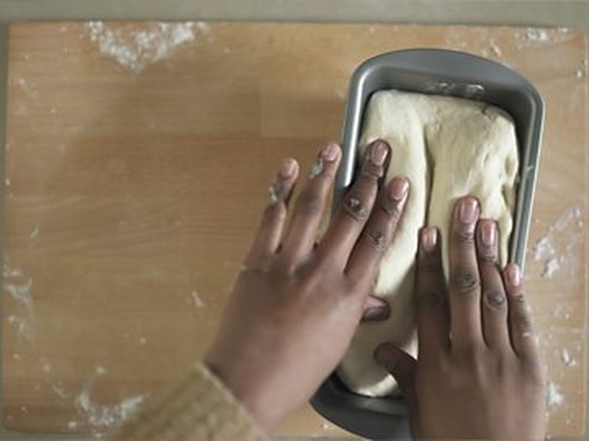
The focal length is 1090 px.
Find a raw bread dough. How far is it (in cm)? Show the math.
Position in the image: (436, 178)
Edge pixels: (364, 394), (465, 100)
Apparent size = sqrt((465 - 364)^2 + (394 - 100)^2) = 311 px
Physical size ≈ 20.0 cm
Depth = focal length * physical size / apparent size = 1090 * 20.0 / 311 = 70.1 cm
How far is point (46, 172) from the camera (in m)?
0.782
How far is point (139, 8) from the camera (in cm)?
80.0
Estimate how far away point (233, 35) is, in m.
0.780
